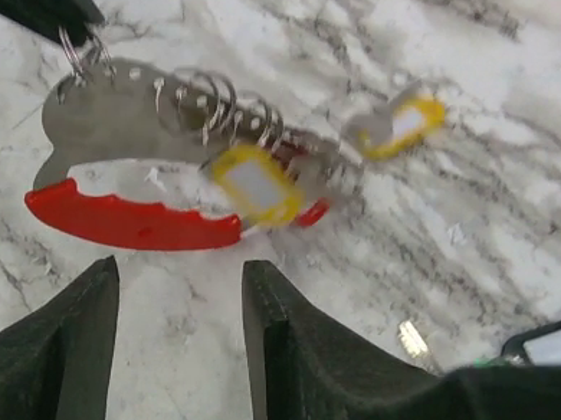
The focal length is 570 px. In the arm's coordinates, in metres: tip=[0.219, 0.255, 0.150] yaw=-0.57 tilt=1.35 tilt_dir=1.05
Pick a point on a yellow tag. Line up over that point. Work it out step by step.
Yellow tag: at (252, 179)
Spot straight below the gripper: (248, 361)
Error right in the picture ≈ 0.015 m
Error up in the picture ≈ 0.052 m
Picture right, in the arm's axes = (cos(yaw), sin(yaw)) = (cos(-0.57), sin(-0.57)) = (0.842, -0.540)
Picture up, in the arm's axes = (-sin(yaw), cos(yaw)) = (0.540, 0.842)
Move = error right * picture right + error up * picture up = 0.015 * (0.842, -0.540) + 0.052 * (0.540, 0.842) = (0.041, 0.036) m
Goal = tip + move = (0.219, 0.255) + (0.041, 0.036) = (0.260, 0.291) m
Length of the move = sqrt(0.041^2 + 0.036^2) = 0.055 m
Lined up to begin with (within 0.02 m)? 0.055 >= 0.02, so no
